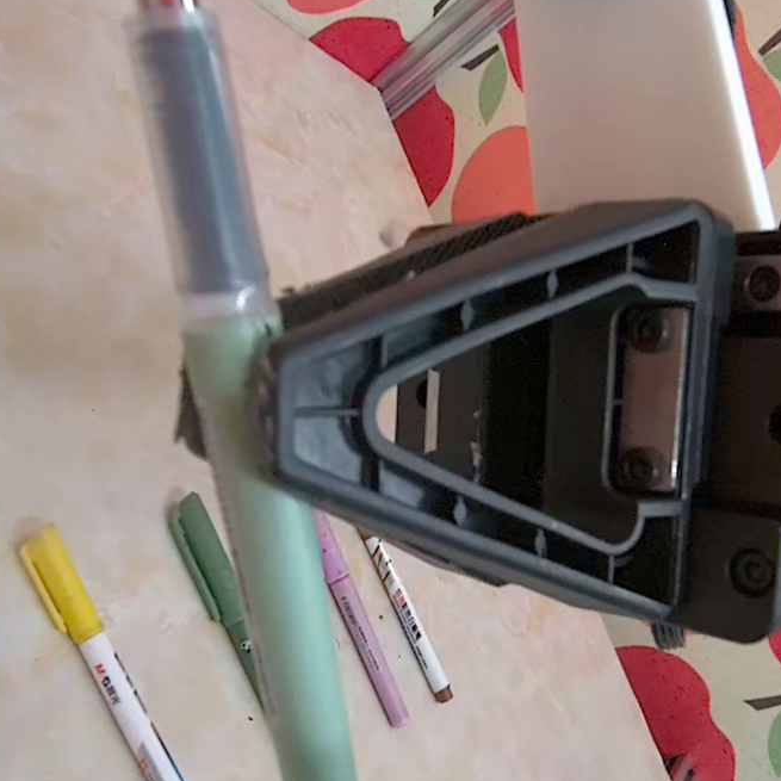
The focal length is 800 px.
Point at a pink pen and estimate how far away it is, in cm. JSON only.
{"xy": [388, 692], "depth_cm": 42.9}
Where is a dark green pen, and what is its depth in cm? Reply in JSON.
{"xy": [190, 518], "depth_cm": 35.4}
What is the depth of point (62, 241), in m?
0.373
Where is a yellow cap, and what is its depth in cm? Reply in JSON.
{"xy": [47, 558], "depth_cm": 28.9}
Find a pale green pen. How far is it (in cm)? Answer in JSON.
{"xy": [229, 320], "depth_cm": 8.9}
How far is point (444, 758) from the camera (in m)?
0.456
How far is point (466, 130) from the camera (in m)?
0.870
